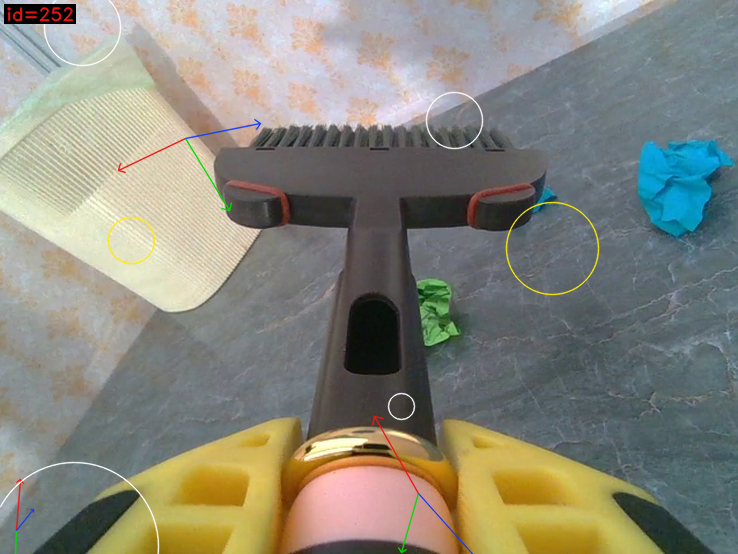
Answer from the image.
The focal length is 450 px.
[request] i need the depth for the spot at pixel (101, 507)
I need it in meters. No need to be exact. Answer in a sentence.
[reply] The distance from the camera to the spot at pixel (101, 507) is 0.07 m.
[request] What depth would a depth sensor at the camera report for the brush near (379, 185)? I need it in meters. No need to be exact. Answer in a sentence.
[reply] The distance from the camera to the brush near (379, 185) is 0.17 m.
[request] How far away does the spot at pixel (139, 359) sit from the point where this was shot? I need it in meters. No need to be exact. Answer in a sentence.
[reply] The camera's distance to the spot at pixel (139, 359) comes out to 0.67 m.
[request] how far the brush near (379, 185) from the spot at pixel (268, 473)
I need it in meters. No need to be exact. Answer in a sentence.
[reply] Between the brush near (379, 185) and the spot at pixel (268, 473), the distance is 0.12 m.
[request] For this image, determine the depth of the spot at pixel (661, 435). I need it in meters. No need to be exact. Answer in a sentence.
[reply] The spot at pixel (661, 435) appears at a camera distance of 0.19 m.
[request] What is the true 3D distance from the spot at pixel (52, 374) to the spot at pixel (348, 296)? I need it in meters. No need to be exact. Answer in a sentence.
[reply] As the crow flies, the spot at pixel (52, 374) to the spot at pixel (348, 296) is 0.77 m.
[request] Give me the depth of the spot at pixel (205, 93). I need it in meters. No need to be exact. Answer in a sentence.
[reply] The spot at pixel (205, 93) is at a depth of 0.72 m.
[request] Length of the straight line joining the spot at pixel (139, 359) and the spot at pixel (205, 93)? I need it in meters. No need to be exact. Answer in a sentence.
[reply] The spot at pixel (139, 359) and the spot at pixel (205, 93) sit about 0.43 m from each other.
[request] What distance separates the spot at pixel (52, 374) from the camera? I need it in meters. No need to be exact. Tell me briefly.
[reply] The spot at pixel (52, 374) sits 0.69 m from the camera.
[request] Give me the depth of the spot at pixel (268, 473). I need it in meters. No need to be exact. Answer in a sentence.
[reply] Relative to the camera, the spot at pixel (268, 473) sits at a depth of 0.07 m.
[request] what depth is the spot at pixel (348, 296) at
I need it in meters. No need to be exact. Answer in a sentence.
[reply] From the viewpoint of this photo, the spot at pixel (348, 296) is 0.11 m away.
